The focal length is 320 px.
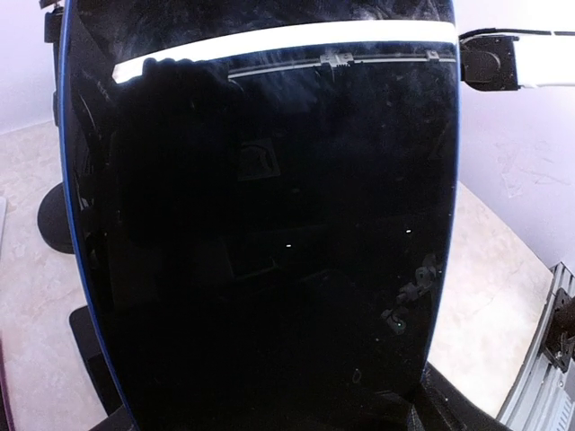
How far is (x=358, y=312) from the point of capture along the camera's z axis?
6.2 cm

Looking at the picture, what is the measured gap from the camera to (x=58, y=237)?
26.9cm

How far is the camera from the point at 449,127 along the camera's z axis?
0.056 metres

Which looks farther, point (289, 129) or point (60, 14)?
point (60, 14)

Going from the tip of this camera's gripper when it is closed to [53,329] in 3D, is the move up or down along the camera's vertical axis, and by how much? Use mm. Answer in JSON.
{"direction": "down", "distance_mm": 51}

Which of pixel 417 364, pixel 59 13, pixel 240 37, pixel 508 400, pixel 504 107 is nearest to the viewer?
pixel 240 37

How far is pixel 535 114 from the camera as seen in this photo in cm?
50.2

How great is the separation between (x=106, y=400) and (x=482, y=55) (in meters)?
0.459

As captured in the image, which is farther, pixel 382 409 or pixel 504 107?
pixel 504 107

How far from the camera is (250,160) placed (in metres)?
0.050

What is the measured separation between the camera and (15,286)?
22.7 cm

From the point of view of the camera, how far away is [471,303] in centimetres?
37.3

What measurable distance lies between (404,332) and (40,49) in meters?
0.583

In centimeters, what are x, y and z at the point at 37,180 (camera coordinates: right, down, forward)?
(-33.0, -4.8, 32.5)

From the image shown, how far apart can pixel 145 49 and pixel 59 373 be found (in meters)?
0.276

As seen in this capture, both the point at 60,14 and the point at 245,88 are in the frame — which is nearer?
the point at 245,88

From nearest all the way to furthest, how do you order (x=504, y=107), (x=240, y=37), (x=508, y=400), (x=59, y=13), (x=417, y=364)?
(x=240, y=37) → (x=417, y=364) → (x=59, y=13) → (x=508, y=400) → (x=504, y=107)

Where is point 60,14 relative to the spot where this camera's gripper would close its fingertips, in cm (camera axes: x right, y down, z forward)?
(-17.9, -20.8, 7.2)

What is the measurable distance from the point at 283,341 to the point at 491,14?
777 millimetres

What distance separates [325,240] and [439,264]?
28 mm

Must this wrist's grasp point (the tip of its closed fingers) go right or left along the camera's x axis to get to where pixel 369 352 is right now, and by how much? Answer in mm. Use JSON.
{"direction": "right", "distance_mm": 17}

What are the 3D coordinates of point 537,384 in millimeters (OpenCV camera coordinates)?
(338, 228, 292)

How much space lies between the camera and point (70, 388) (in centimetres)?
18.9

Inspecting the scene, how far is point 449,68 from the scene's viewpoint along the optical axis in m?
0.052

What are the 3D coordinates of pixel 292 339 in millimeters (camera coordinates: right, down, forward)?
(1, 25, 61)

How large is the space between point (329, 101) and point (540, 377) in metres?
0.490

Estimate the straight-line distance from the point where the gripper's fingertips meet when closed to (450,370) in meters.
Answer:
0.294
